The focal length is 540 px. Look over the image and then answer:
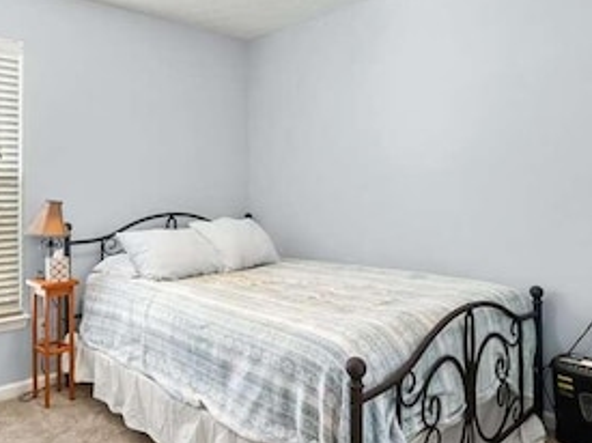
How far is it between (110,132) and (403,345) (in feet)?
7.99

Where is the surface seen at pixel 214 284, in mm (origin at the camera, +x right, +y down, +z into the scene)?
(-498, 357, 3074)

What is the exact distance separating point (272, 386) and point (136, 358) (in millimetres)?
1012

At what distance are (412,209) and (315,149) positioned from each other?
90 centimetres

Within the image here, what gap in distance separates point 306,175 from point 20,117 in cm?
208

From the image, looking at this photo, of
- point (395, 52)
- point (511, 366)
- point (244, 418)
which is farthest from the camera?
point (395, 52)

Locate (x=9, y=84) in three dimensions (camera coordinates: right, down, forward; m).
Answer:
(-1.76, -0.84, 3.02)

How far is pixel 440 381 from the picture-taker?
2.33 m

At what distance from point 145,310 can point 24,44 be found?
182 centimetres

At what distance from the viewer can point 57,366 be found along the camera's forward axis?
3283 millimetres

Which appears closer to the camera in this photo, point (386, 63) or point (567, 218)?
point (567, 218)

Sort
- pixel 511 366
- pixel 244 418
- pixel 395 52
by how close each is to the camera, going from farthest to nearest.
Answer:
pixel 395 52 → pixel 511 366 → pixel 244 418

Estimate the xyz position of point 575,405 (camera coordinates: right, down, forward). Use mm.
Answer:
(1273, 857, 2851)

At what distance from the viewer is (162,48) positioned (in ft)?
12.7

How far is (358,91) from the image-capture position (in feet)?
12.5

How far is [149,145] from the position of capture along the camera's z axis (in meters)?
3.82

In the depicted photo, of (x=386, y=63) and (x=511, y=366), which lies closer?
(x=511, y=366)

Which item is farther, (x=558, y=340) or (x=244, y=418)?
(x=558, y=340)

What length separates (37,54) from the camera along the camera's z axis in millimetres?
3135

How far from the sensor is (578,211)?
2.99 meters

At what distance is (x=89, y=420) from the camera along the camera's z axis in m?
2.88

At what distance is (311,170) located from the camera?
4.13 meters

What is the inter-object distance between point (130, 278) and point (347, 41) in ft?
7.28
